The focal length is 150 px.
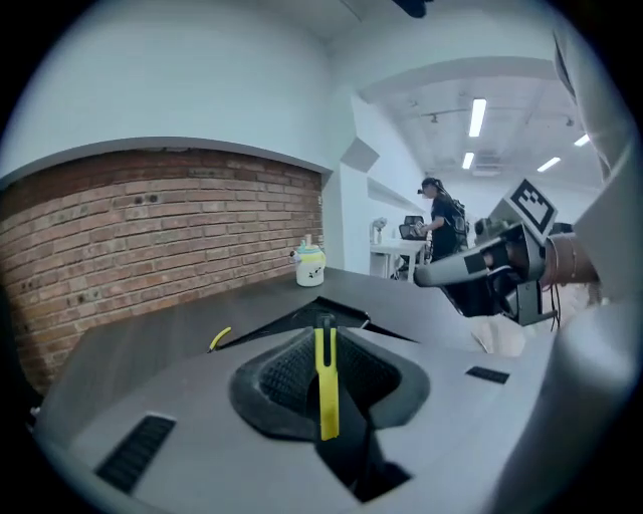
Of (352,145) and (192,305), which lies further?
(352,145)

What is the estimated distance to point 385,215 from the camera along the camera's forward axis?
2085mm

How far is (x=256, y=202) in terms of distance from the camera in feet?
2.581

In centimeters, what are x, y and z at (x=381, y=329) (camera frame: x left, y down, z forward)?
(-10.8, 14.0, 25.3)

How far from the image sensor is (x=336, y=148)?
97.6cm

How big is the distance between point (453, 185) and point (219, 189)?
611.7 centimetres

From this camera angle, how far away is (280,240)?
0.928m

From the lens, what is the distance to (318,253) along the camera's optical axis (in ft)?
2.051

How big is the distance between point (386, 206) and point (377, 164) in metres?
0.730

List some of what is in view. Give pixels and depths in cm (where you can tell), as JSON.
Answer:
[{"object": "thin yellow utility knife", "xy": [328, 387]}, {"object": "open black box", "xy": [264, 329], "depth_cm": 24.5}]

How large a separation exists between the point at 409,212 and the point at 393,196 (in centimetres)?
134.2

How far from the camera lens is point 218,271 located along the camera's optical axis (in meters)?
0.666

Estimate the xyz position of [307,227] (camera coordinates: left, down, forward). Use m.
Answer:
(0.108, -0.195, 1.084)

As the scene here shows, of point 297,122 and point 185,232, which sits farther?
point 297,122

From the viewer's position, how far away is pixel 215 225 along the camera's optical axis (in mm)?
640

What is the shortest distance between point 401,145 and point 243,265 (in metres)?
3.218

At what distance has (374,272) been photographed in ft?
5.795

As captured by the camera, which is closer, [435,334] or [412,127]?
[435,334]
